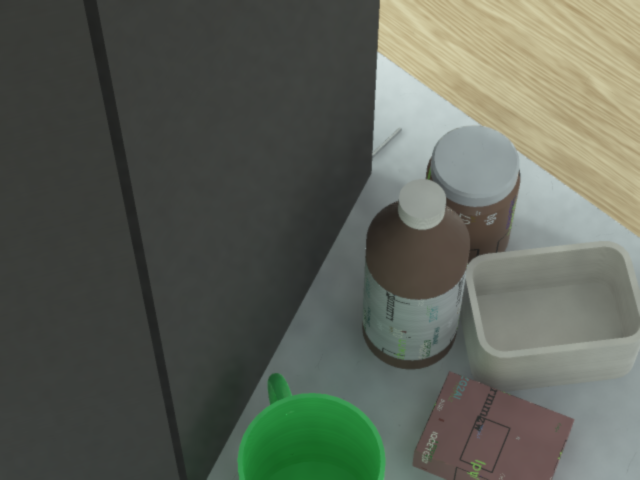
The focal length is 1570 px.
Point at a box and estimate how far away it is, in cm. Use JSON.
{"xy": [489, 435], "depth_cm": 107.0}
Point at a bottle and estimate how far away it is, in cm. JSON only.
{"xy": [414, 277], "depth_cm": 101.9}
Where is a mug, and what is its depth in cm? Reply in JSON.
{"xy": [310, 439], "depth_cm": 105.2}
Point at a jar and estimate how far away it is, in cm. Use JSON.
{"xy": [478, 183], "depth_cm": 108.4}
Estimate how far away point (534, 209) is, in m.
1.195
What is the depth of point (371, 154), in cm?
118.7
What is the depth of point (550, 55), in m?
2.289
